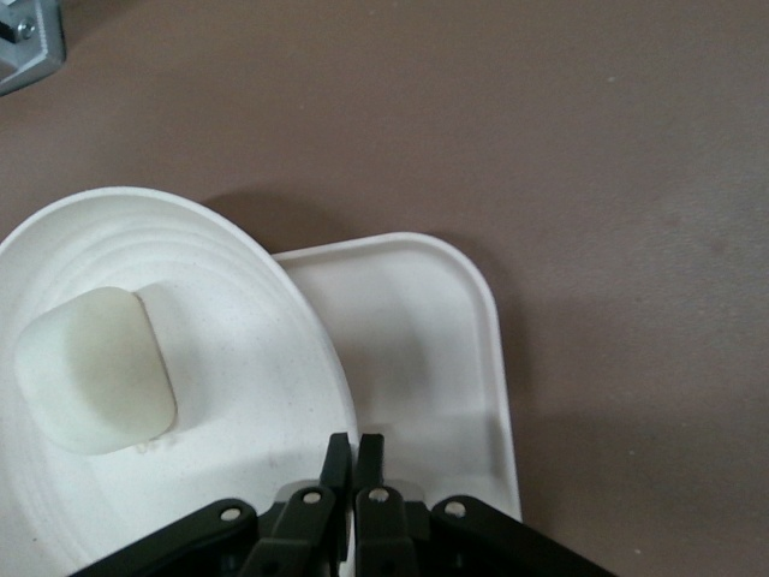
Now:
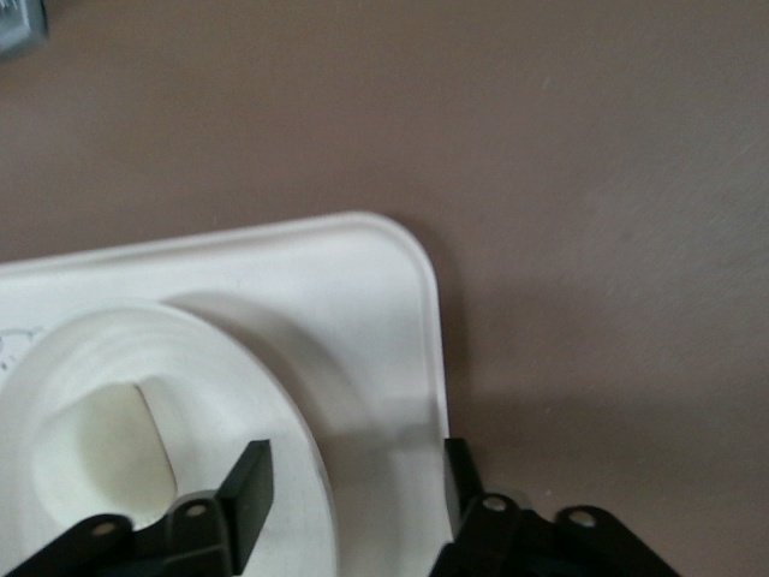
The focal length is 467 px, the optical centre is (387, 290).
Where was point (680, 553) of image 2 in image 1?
out of view
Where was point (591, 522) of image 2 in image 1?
on the gripper
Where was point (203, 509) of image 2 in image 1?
on the gripper
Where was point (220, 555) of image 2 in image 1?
on the gripper
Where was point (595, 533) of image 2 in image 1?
on the gripper
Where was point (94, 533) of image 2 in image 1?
on the gripper
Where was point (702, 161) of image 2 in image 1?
out of view
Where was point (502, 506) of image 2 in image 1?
on the gripper
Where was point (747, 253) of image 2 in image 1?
out of view
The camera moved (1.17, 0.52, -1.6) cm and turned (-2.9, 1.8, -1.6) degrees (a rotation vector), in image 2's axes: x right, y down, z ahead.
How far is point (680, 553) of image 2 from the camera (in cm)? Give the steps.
Same point in image 1: out of view, so can't triangulate
Estimated depth ≈ 16.2 cm
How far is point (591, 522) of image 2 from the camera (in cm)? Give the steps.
Same point in image 1: it moves with the camera, so can't triangulate
Estimated depth ≈ 10.1 cm
